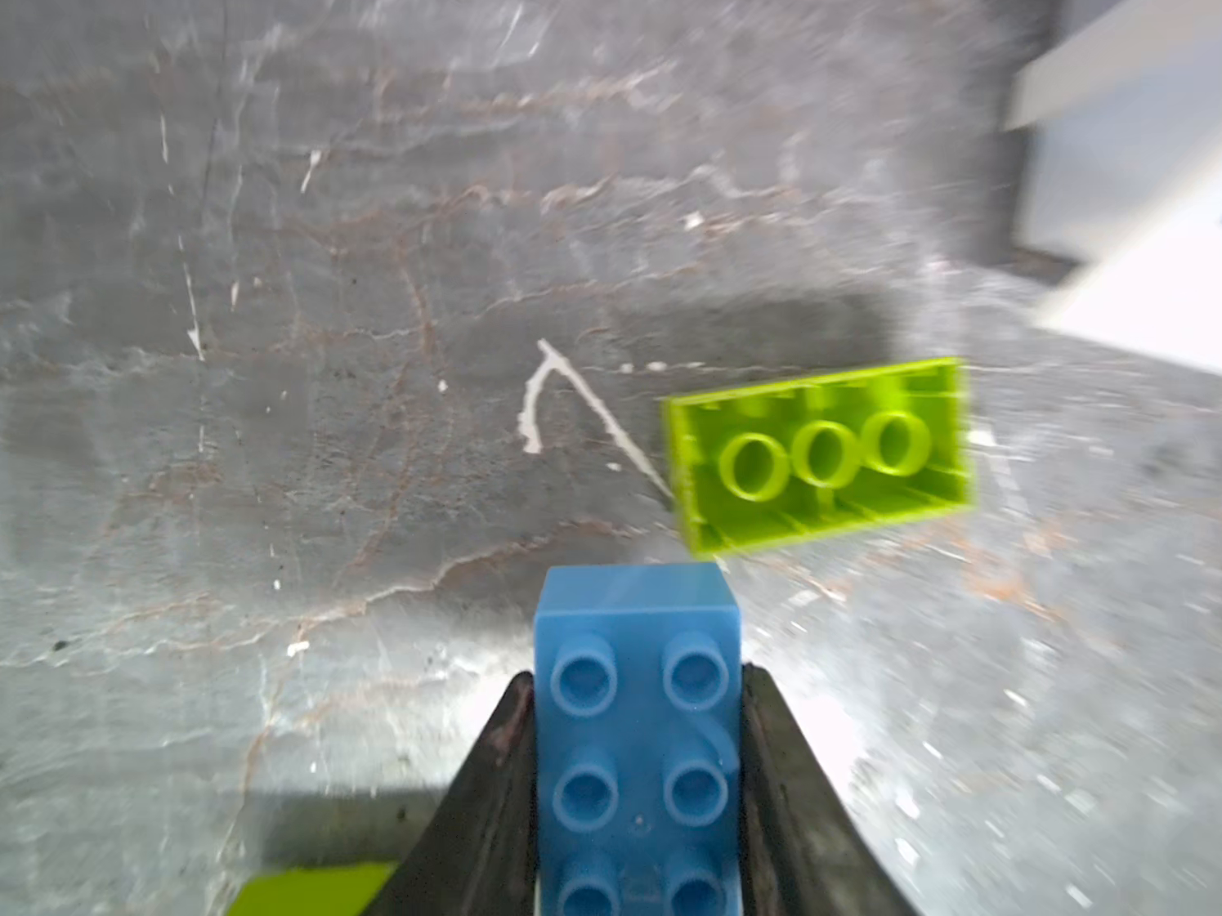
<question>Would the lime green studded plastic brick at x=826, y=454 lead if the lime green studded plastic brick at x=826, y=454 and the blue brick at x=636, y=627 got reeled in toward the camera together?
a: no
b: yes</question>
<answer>a</answer>
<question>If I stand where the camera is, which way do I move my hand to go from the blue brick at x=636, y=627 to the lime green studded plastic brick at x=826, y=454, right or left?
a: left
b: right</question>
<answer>b</answer>
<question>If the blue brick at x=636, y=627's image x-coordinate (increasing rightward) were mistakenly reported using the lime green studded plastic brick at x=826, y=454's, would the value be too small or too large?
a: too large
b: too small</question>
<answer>a</answer>
